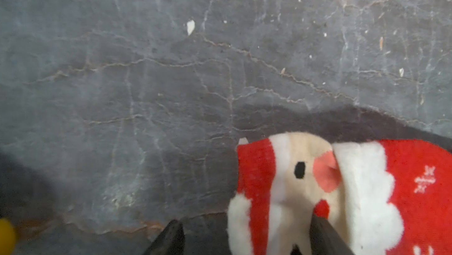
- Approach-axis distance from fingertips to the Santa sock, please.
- 11mm
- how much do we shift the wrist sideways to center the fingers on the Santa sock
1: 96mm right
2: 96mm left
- 1
